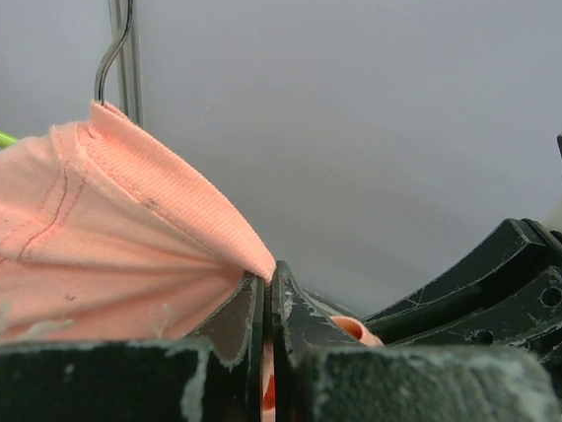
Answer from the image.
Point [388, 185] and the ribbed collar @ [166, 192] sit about 54 cm from each other.
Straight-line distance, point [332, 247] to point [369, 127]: 25 cm.
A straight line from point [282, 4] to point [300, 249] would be 44 cm long.
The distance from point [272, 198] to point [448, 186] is 31 cm.
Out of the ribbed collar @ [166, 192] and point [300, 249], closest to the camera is the ribbed collar @ [166, 192].
